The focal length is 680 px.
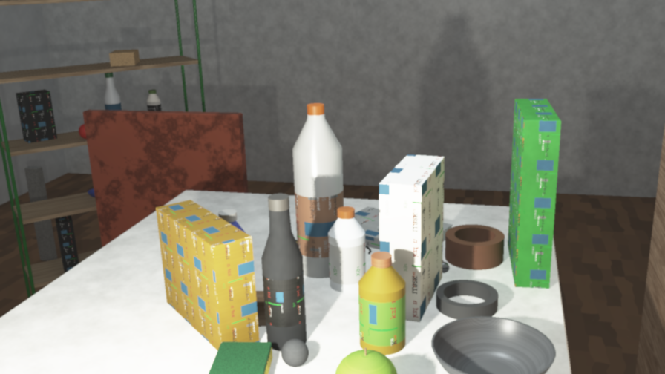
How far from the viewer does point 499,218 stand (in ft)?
4.95

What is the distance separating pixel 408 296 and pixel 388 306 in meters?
0.11

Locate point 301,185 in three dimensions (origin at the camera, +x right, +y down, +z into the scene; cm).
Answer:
(-5.4, -0.3, 120.5)

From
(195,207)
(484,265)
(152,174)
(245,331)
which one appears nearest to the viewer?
(245,331)

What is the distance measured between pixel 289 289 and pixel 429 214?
0.851 feet

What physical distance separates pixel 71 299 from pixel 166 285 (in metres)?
0.18

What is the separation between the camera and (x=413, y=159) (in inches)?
45.33

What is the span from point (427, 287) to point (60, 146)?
181.2cm

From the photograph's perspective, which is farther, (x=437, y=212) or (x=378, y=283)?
(x=437, y=212)

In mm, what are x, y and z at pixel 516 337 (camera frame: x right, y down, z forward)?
(261, 214, 974)

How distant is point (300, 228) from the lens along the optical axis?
123.5 cm

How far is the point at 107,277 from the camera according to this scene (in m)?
1.28

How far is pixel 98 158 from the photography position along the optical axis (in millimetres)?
2326

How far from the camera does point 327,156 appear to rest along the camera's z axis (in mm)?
1182

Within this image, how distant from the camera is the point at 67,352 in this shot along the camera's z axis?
1.03m

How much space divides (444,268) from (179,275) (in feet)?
1.57

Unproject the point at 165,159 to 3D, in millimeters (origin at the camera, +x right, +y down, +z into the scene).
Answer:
(-550, -90, 2263)

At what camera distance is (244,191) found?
2228 mm

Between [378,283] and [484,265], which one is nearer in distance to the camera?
[378,283]

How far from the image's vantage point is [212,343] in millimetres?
1028

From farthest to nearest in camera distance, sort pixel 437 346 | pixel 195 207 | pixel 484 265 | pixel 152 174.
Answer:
1. pixel 152 174
2. pixel 484 265
3. pixel 195 207
4. pixel 437 346

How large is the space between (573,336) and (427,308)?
169.7cm

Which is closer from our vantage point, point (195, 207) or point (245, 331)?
point (245, 331)
